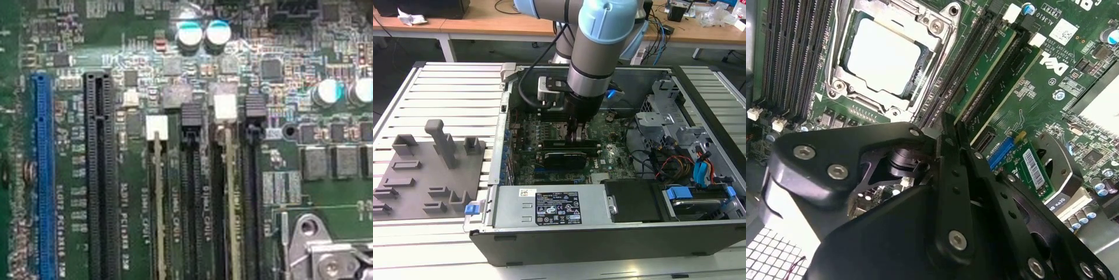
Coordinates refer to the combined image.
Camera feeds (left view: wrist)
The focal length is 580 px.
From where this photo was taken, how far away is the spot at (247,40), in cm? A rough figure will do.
19 centimeters.

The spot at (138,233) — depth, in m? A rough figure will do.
0.19 meters.

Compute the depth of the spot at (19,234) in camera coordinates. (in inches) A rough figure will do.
6 inches.

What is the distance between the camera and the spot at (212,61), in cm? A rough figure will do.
19 centimeters.

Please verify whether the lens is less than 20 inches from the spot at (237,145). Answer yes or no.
Yes.

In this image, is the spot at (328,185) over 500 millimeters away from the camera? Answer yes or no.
No.

